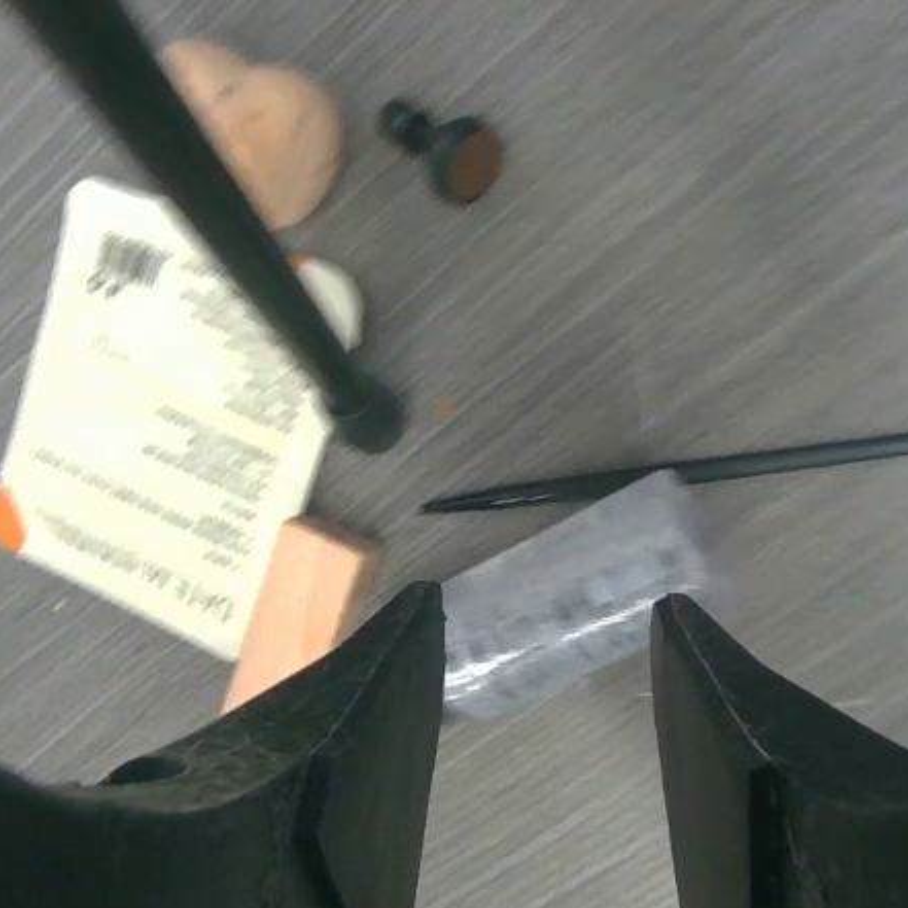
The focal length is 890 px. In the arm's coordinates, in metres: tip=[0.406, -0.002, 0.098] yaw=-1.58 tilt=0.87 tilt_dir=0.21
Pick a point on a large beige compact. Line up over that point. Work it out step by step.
Large beige compact: at (260, 103)
Where the gripper would land: (602, 581)
Offset right in the picture ≈ -0.081 m
Offset up in the picture ≈ 0.111 m
Picture right, in the arm's axes = (cos(yaw), sin(yaw)) = (cos(-1.58), sin(-1.58)) = (-0.009, -1.000)
Picture up, in the arm's axes = (-sin(yaw), cos(yaw)) = (1.000, -0.009)
Move = offset right · picture right + offset up · picture up = -0.081 · (-0.009, -1.000) + 0.111 · (1.000, -0.009) = (0.112, 0.080) m
Goal = tip + move = (0.406, -0.002) + (0.112, 0.080) = (0.518, 0.078) m
Distance to move = √(0.112² + 0.080²) = 0.138 m
Lined up to begin with (within 0.02 m)? 0.138 ≥ 0.02, so no
